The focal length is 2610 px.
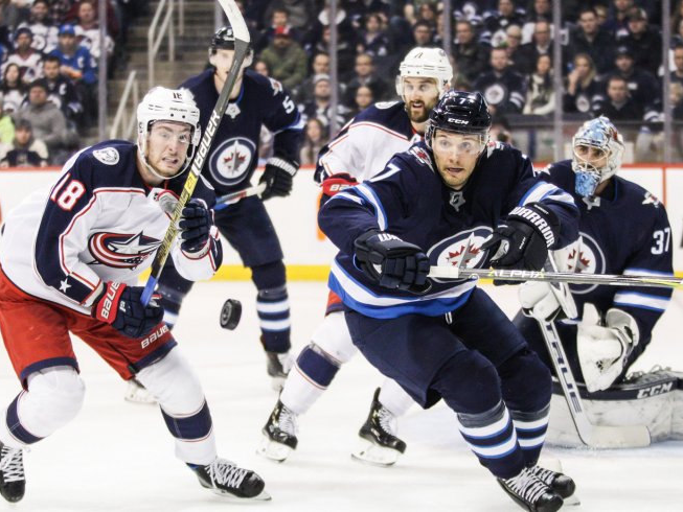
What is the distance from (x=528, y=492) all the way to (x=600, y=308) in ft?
6.00

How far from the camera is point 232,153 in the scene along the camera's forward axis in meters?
9.37

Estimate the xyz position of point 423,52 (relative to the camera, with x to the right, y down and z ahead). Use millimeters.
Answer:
(245, -610, 7832)

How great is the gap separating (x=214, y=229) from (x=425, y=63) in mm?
1444

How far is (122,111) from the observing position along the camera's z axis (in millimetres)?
15404

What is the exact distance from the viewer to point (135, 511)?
21.0 feet

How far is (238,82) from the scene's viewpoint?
9171 mm

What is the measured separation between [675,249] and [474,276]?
814 cm

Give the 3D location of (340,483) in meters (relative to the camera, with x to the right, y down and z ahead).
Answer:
(0.00, 0.60, 6.92)

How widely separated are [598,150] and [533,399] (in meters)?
1.32

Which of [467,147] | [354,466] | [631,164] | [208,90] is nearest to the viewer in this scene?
[467,147]

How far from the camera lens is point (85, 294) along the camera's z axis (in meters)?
6.06

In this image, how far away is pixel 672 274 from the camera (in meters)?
7.41

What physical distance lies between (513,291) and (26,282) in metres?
7.56

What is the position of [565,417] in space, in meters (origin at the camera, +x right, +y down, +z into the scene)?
(0.64, 0.46, 7.42)

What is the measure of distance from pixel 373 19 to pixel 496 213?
29.1 feet

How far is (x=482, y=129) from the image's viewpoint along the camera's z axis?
5840 mm

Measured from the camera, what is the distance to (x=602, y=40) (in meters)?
14.6

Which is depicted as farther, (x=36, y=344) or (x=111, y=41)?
(x=111, y=41)

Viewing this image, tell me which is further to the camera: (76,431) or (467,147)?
(76,431)

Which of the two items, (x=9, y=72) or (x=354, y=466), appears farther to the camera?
(x=9, y=72)

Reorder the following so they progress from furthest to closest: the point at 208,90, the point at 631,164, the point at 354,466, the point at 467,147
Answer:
the point at 631,164 > the point at 208,90 > the point at 354,466 > the point at 467,147

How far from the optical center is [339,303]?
7418mm
